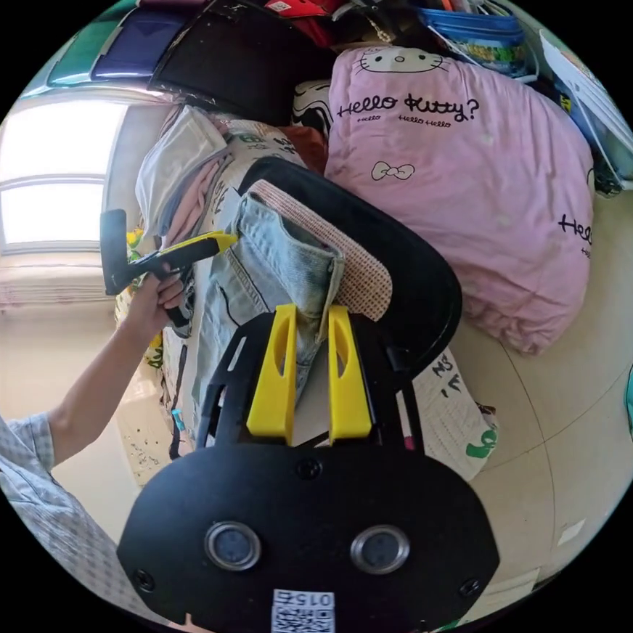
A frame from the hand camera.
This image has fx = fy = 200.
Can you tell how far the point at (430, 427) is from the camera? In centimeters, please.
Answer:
Approximately 16.0 cm.
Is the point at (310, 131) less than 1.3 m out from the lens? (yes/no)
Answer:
Yes
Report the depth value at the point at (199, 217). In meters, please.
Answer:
0.460 m from the camera.
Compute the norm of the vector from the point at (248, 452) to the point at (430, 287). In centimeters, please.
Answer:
16.6 cm
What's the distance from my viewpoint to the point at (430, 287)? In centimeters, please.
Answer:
The camera is 15.3 cm from the point at (430, 287).
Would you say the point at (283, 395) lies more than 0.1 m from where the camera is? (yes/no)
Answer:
No
